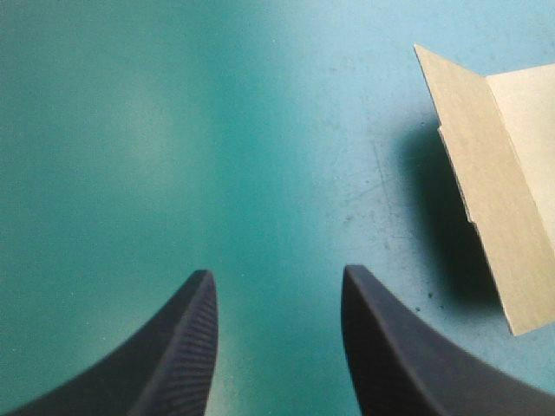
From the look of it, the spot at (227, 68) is 39.0 cm from the camera.
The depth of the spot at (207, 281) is 10.9 cm.
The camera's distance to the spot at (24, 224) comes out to 37.5 cm.
